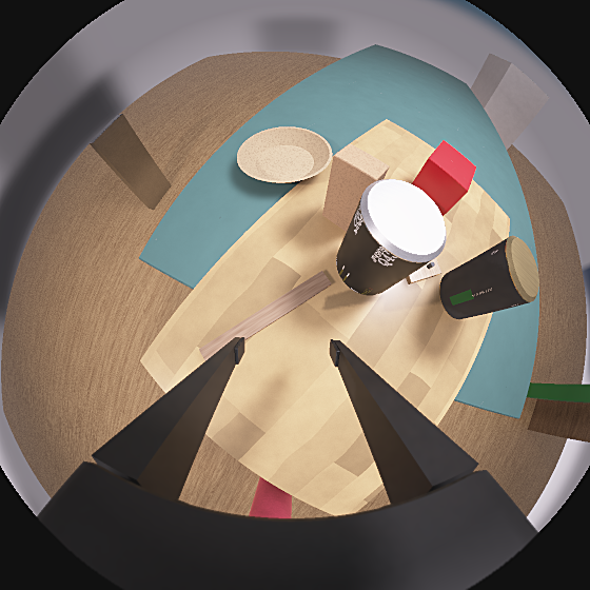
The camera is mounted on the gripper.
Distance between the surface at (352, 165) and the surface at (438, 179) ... 5.5 inches
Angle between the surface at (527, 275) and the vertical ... 90 deg
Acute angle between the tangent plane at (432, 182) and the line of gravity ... 0 deg
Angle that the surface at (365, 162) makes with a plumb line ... 90 deg
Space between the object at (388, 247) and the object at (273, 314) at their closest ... 0.5 inches
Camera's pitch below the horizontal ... 77 deg
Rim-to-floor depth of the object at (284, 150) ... 0.9 inches
